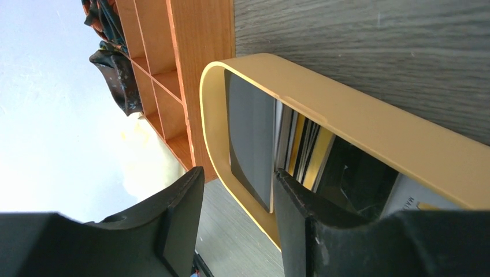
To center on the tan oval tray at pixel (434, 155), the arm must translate right.
